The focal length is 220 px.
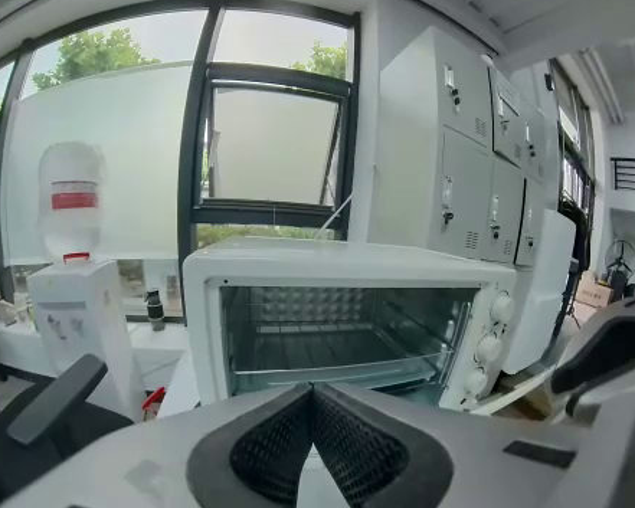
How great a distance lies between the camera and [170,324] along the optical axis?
111.5 cm

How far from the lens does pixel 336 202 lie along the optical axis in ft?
4.29

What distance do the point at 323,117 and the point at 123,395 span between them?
5.996 ft

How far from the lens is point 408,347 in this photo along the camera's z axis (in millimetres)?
377

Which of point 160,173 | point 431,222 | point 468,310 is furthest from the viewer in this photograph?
point 160,173

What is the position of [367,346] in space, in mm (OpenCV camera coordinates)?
(101, 181, 401)

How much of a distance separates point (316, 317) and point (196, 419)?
0.42 metres

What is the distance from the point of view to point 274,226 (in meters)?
1.28

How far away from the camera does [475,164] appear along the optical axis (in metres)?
0.70

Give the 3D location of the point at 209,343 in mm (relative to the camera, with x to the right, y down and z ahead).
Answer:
(-95, 77, 168)

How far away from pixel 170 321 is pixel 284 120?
4.676 ft

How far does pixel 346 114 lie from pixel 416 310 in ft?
4.17

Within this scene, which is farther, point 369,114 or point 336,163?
point 336,163

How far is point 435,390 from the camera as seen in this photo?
0.963 feet

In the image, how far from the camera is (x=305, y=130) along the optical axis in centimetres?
128.6

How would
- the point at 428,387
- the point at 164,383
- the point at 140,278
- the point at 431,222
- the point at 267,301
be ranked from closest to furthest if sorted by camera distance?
the point at 428,387, the point at 267,301, the point at 431,222, the point at 164,383, the point at 140,278

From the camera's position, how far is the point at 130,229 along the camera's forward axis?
1.03 m

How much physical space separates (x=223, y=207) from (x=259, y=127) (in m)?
0.55

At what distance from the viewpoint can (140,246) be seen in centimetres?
107.3

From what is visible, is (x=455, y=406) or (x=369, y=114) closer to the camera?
(x=455, y=406)

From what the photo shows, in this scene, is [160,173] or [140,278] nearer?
[160,173]

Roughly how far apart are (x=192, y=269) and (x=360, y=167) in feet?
3.90

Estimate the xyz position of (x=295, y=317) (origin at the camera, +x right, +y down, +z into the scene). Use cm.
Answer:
(-4.6, 13.6, 45.2)
